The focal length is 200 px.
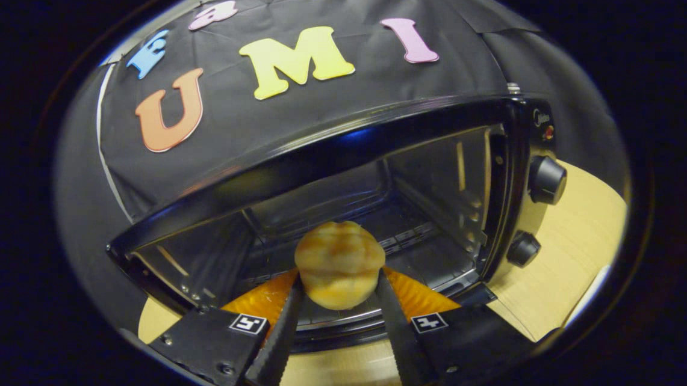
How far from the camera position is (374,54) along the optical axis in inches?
20.02

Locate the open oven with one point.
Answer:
(373,215)

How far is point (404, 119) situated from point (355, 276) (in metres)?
0.10

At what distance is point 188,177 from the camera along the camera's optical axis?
0.46m

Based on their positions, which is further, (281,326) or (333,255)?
(333,255)

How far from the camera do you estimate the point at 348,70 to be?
52.5 cm

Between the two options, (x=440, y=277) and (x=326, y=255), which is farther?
(x=440, y=277)

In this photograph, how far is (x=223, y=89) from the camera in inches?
17.89

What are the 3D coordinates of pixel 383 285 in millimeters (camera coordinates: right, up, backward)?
(26, -68, -110)

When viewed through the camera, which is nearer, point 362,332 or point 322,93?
point 362,332

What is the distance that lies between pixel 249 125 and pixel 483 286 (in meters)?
0.68

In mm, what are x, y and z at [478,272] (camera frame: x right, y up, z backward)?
(127, -83, -131)

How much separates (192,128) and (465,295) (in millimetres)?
759

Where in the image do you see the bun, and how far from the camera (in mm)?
[339,264], 107 mm

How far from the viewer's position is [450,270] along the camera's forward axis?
0.15 metres

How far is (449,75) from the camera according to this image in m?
0.53

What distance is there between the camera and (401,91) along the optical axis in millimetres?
557

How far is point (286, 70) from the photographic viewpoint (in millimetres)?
500

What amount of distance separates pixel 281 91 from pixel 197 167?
385mm
